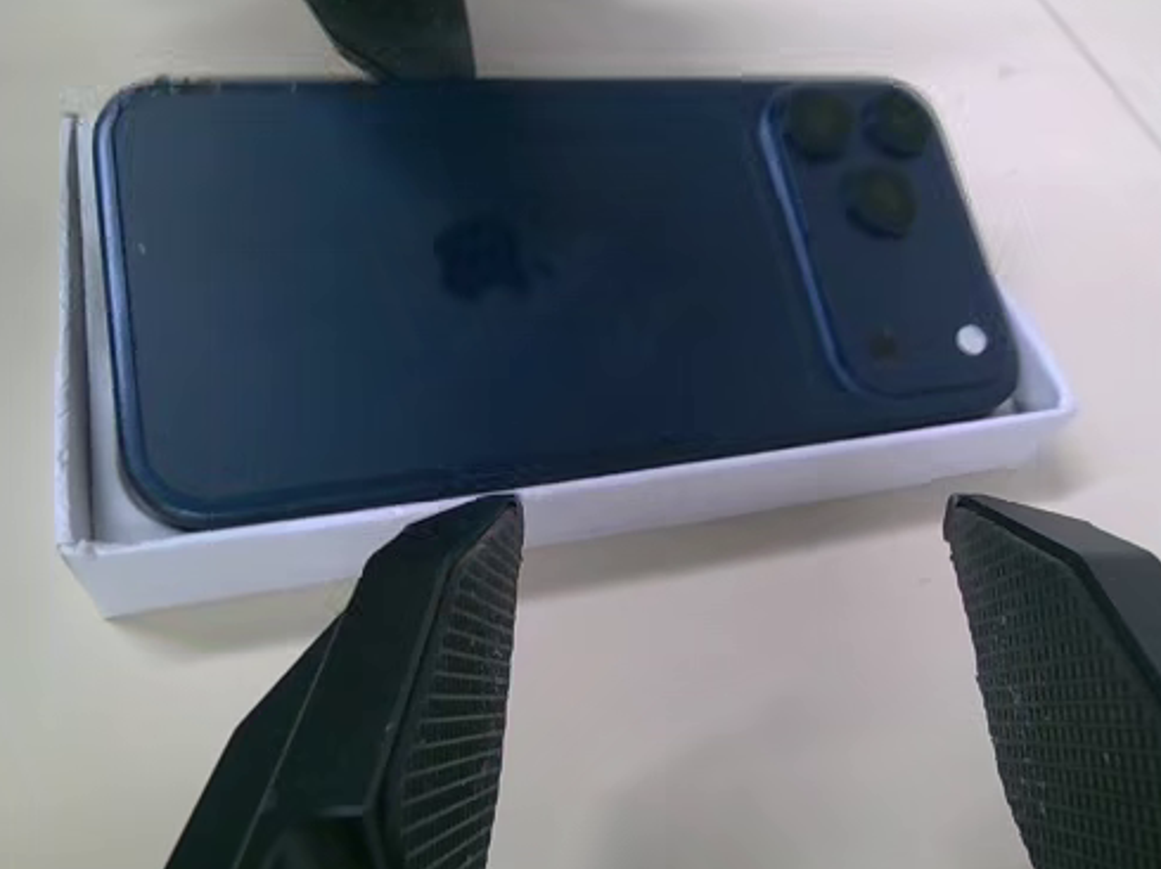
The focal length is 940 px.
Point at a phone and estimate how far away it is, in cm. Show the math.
Pixel: (794, 221)
Opposite edges: (107, 311), (976, 238)
Size in pixels = sqrt((976 - 107)**2 + (311 - 238)**2) = 872 px
Physical size ~ 16.2 cm
Depth = focal length * physical size / size in pixels = 940 * 16.2 / 872 = 17.5 cm
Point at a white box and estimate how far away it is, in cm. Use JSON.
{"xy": [136, 564], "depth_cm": 13.3}
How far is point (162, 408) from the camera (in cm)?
13.6
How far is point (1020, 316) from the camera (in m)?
0.20
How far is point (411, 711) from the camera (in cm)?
6.4
